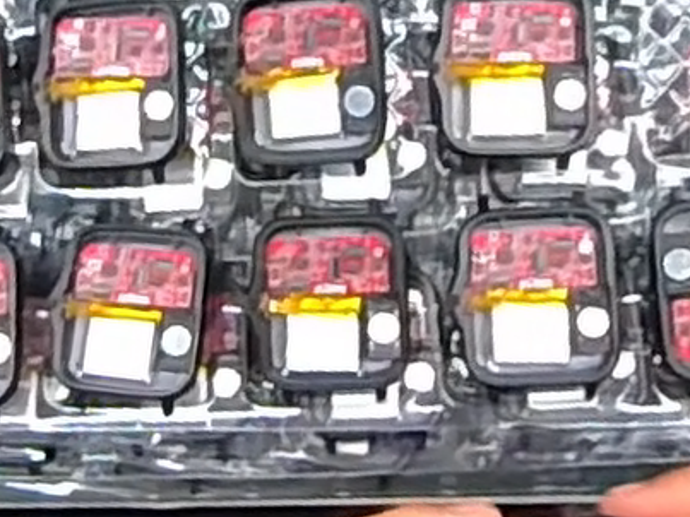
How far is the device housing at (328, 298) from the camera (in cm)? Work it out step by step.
Edge pixels: (328, 223), (328, 394)
Actual span: about 4.2 cm
Apparent span = 394 - 223 = 171 px
Focal length: about 1170 px
Depth = focal length * actual span / apparent span = 1170 * 4.2 / 171 = 28.7 cm
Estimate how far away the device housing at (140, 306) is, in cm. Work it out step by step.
Edge pixels: (130, 229), (130, 405)
Actual span: about 4.4 cm
Apparent span = 405 - 229 = 176 px
Depth = focal length * actual span / apparent span = 1170 * 4.4 / 176 = 29.2 cm
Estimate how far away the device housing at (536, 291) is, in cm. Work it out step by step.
Edge pixels: (535, 212), (535, 389)
Actual span: about 4.3 cm
Apparent span = 389 - 212 = 177 px
Depth = focal length * actual span / apparent span = 1170 * 4.3 / 177 = 28.4 cm
